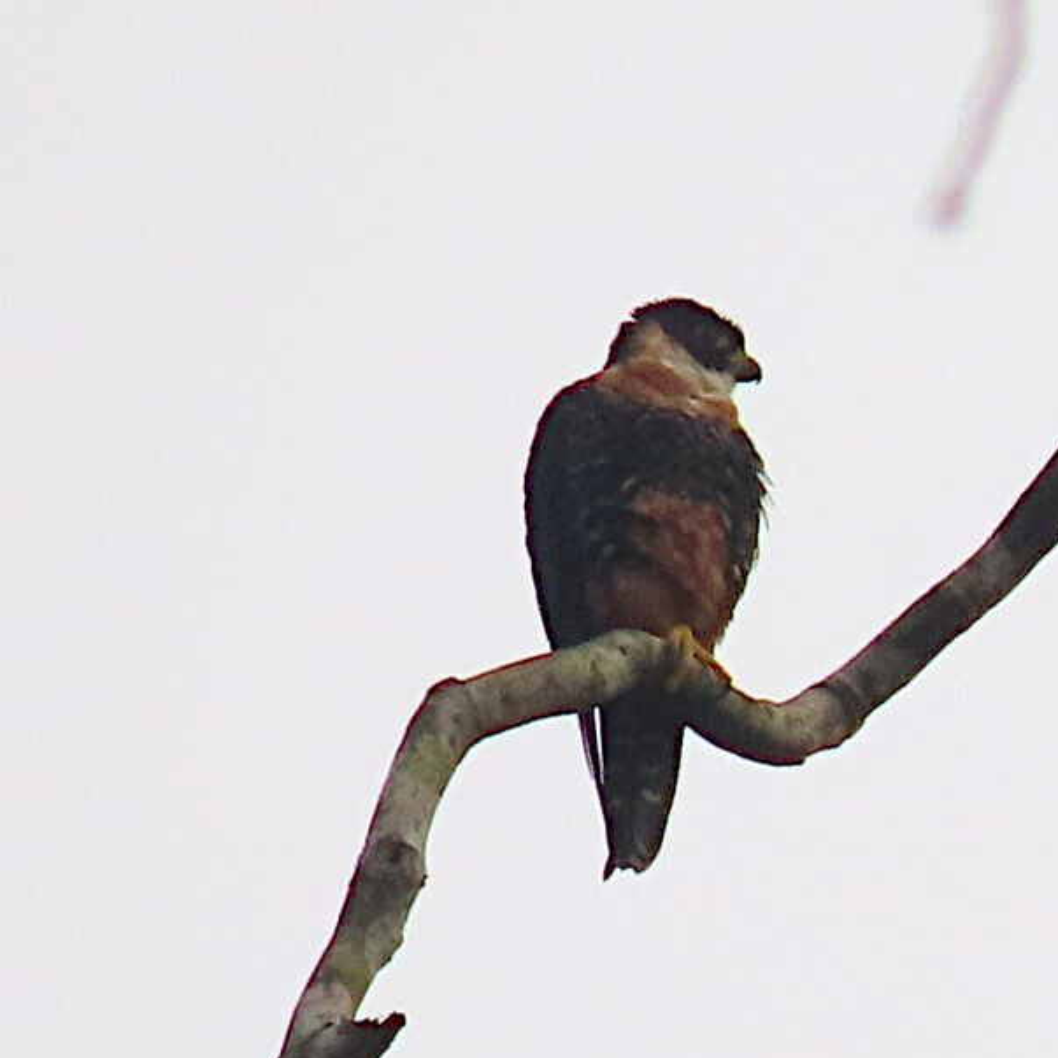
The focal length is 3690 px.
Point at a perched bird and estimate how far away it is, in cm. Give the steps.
Location: (644, 530)
Edges: (611, 871), (665, 299)
Span in the image = √((665 - 611)² + (871 - 299)²) = 575 px
Real span ≈ 28.0 cm
Distance = focal length × real span / span in the image = 3690 × 28.0 / 575 = 179.7 cm
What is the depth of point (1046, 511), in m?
1.263
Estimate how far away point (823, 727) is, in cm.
130.5
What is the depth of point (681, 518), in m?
1.781
